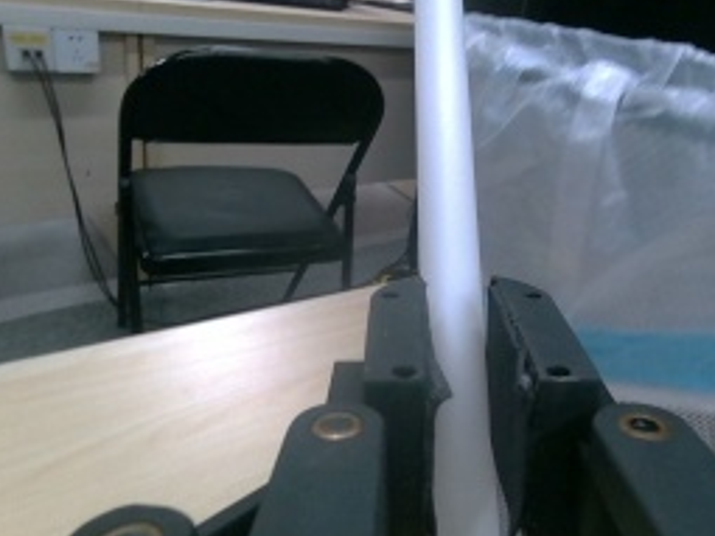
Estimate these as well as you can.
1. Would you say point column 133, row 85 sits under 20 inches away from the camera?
No
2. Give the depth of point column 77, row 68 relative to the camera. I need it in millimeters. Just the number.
1343
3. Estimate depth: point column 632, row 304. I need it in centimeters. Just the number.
20.0
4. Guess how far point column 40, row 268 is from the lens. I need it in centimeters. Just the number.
173.3
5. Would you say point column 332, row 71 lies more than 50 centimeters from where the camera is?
Yes
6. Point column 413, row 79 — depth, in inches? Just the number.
75.5
